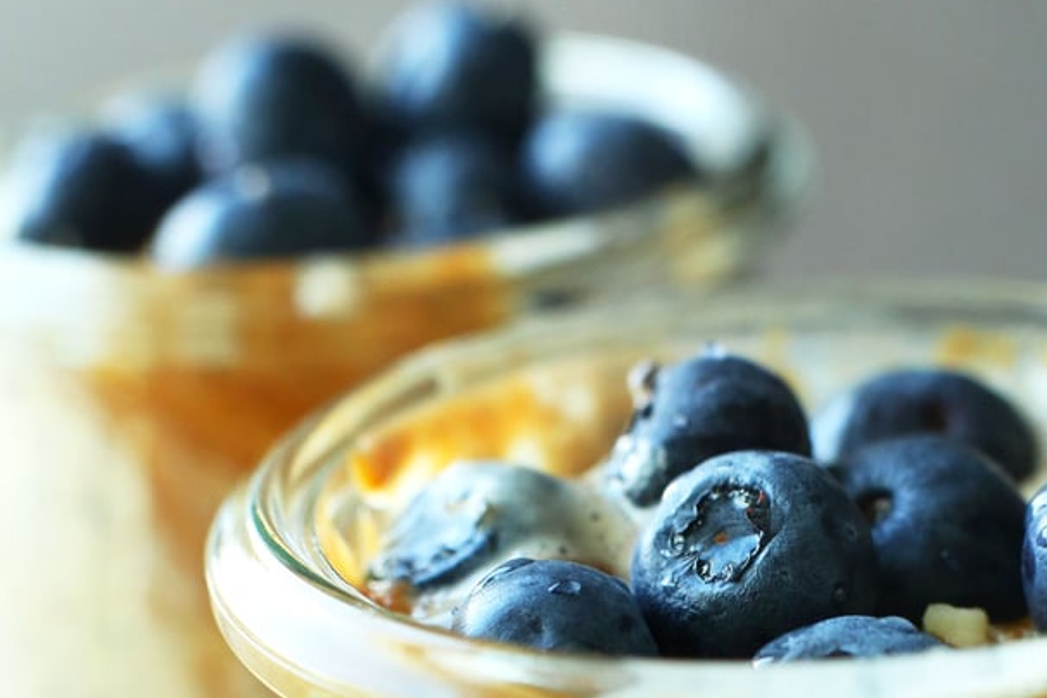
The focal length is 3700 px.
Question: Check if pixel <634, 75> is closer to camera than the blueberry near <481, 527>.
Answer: no

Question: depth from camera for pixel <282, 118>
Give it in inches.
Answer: 13.1 inches

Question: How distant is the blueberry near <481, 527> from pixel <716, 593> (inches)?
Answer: 0.8 inches

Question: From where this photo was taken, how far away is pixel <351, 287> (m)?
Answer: 0.304 metres

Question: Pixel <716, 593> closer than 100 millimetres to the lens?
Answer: no

